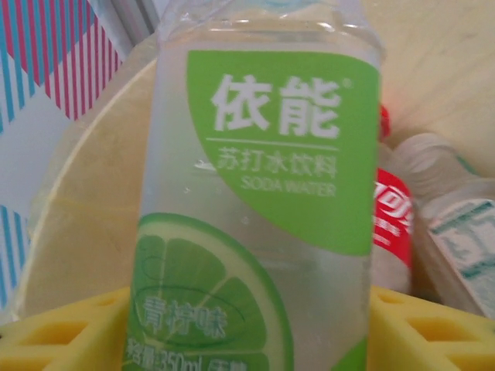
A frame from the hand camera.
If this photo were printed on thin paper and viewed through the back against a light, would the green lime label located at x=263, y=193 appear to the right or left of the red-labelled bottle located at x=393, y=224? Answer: right
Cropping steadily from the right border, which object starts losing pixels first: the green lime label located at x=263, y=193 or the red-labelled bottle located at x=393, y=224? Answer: the red-labelled bottle
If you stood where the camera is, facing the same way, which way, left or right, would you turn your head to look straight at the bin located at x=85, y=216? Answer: left
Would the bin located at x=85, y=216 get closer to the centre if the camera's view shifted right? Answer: no
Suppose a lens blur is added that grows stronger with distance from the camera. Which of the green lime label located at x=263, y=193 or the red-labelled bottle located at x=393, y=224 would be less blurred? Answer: the green lime label
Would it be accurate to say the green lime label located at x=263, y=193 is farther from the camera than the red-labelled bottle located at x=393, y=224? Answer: no
